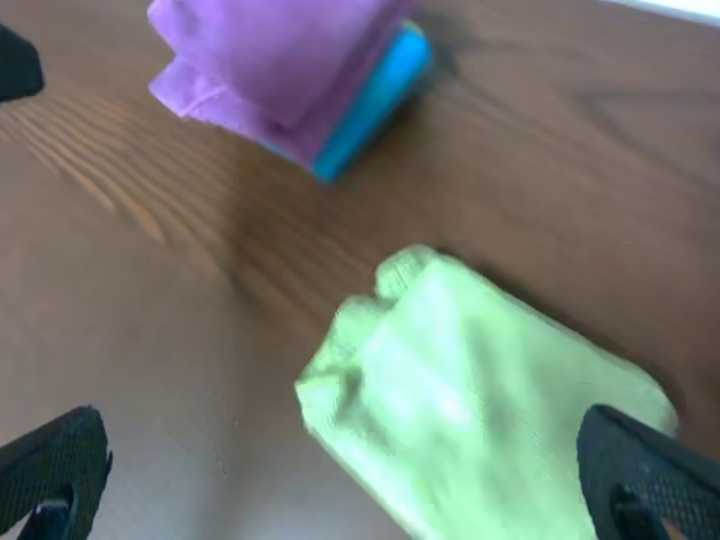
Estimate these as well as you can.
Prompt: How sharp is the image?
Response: Rather blurry

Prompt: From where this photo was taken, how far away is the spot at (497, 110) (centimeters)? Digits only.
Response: 35.3

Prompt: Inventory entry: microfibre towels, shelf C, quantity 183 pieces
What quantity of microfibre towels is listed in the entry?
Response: 183 pieces

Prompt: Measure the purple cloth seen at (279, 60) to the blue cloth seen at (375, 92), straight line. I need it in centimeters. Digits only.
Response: 6.7

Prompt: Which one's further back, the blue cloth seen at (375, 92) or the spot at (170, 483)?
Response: blue cloth seen at (375, 92)

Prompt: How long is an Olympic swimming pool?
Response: An Olympic swimming pool is 50 metres long.

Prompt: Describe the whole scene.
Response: A light green cloth lies on a brown wood-grain surface near the bottom of the view, between two dark gripper fingers. Near the top, a folded purple cloth rests on something blue that looks like another folded cloth. Part of a black object shows at the left edge, and a bright white strip shows in the top right corner.

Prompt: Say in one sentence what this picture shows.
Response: Folded cloths in bright colours lie on a brown wooden surface, with dark gripper fingers at the bottom corners.

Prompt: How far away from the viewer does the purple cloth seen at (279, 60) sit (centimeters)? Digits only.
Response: 30.0

